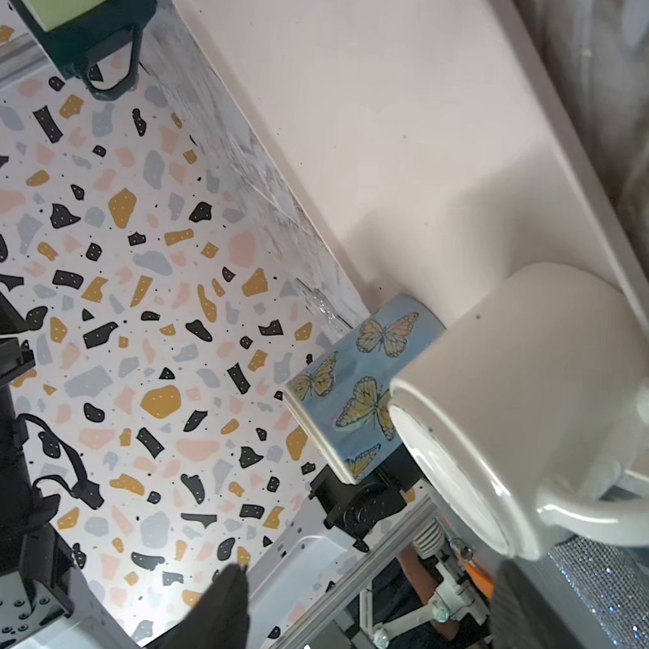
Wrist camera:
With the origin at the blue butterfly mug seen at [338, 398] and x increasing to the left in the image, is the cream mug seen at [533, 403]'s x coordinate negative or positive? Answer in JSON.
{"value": "negative"}
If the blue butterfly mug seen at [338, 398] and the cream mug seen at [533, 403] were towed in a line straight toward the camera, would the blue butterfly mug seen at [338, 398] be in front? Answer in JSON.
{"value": "no"}
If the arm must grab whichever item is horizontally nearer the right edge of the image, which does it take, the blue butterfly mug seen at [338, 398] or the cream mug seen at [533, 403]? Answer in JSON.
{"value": "the cream mug"}
